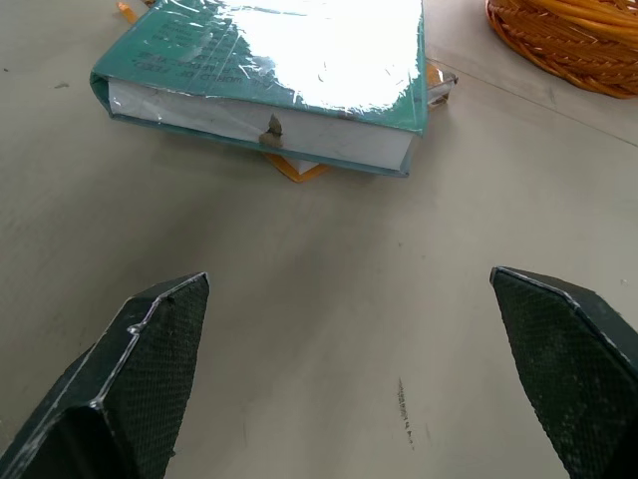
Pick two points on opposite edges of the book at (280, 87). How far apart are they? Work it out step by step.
True size ≈ 17.3 cm
Edges: (93, 87), (426, 87)
Size in pixels = 426 - 93 = 333 px
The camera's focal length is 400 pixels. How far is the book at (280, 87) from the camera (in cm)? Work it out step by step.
Depth = focal length × true size / size in pixels = 400 × 17.3 / 333 = 20.8 cm
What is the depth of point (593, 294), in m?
0.07
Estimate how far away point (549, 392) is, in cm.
7.6
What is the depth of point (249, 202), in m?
0.22
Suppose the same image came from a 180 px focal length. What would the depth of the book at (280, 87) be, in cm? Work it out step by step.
Depth = focal length × true size / size in pixels = 180 × 17.3 / 333 = 9.4 cm
